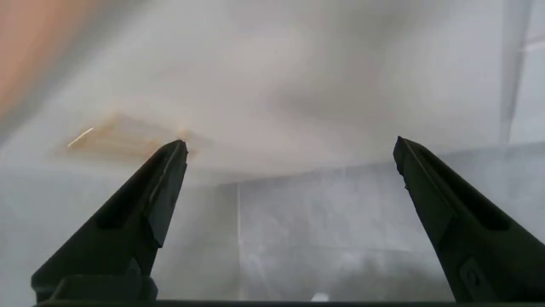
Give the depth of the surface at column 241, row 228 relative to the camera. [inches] The depth is 42in.
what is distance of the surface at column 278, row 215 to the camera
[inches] The camera is 39in from the surface at column 278, row 215.
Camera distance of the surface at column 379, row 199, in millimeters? Its depth is about 788mm.
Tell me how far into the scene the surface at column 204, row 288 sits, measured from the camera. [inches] 36in from the camera.
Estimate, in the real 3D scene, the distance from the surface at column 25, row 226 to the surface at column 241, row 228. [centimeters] Around 63cm.
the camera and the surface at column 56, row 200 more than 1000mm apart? no
